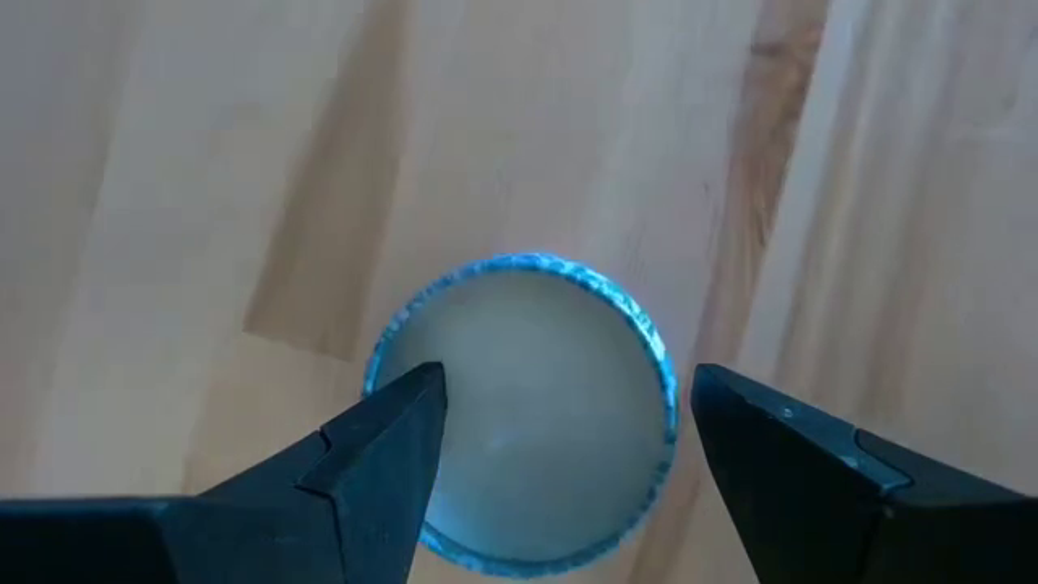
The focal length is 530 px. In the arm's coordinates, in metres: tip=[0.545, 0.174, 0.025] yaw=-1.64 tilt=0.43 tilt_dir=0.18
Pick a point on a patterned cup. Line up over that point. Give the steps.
Patterned cup: pixel (523, 412)
Where the gripper would land: (581, 382)
Gap right in the image ≈ -0.012 m
Gap up in the image ≈ -0.006 m
Image right, in the arm's axes = (cos(yaw), sin(yaw)) = (cos(-1.64), sin(-1.64)) = (-0.069, -0.998)
Image up, in the arm's axes = (-sin(yaw), cos(yaw)) = (0.998, -0.069)
Move = gap right · image right + gap up · image up = -0.012 · (-0.069, -0.998) + (-0.006) · (0.998, -0.069) = (-0.005, 0.012) m
New position = tip + move = (0.545, 0.174) + (-0.005, 0.012) = (0.540, 0.186) m
Length of the move = √((-0.005)² + 0.012²) = 0.013 m
Lined up to begin with (within 0.02 m)? 0.013 < 0.02, so yes
